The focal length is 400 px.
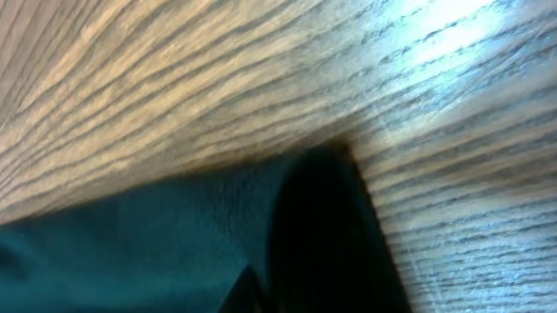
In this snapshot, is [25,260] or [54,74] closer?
[54,74]

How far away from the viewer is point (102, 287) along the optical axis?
213 mm

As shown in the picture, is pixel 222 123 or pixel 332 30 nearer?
pixel 332 30

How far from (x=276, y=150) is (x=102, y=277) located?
140mm

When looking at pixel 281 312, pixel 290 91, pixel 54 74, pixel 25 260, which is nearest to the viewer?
pixel 281 312

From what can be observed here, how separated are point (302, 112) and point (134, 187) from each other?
9.5 cm

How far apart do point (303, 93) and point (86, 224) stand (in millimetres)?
152

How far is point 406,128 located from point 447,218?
26 millimetres

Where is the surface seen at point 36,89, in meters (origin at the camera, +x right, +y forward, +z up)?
(-0.118, 0.190, 0.033)

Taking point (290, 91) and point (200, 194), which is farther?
point (200, 194)

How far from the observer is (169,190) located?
160 millimetres

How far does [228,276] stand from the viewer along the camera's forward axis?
0.153 meters

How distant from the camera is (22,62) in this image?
189 mm

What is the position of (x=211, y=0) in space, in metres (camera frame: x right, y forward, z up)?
(-0.020, 0.117, 0.047)

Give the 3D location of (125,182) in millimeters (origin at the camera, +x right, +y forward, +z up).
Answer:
(-69, 177, -12)

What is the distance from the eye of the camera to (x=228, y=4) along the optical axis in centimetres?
11.4

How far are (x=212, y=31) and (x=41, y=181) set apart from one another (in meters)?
0.163

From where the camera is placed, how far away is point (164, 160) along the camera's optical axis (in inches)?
6.15

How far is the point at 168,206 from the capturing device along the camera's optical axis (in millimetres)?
163

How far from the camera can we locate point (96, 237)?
0.662 feet

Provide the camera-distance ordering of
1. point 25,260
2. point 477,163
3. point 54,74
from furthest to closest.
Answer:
point 25,260 → point 54,74 → point 477,163

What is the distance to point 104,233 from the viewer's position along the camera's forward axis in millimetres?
197

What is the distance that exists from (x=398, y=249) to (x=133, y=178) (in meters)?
0.114
